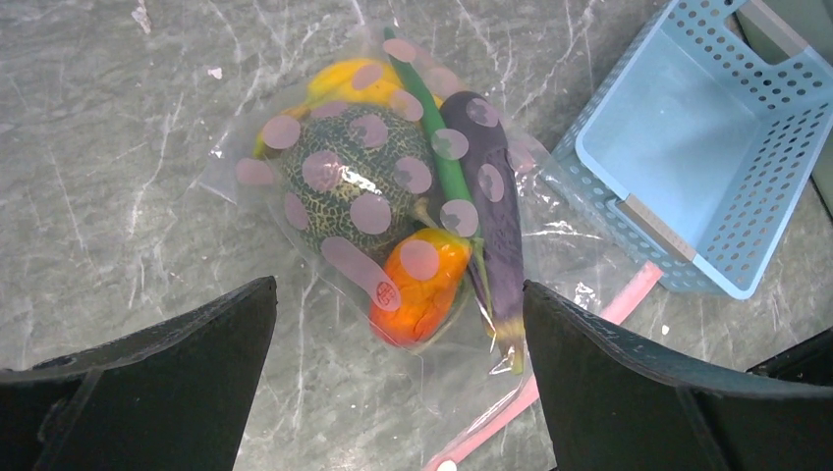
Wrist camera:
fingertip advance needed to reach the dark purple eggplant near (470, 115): 17.8 cm
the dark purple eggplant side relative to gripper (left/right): right
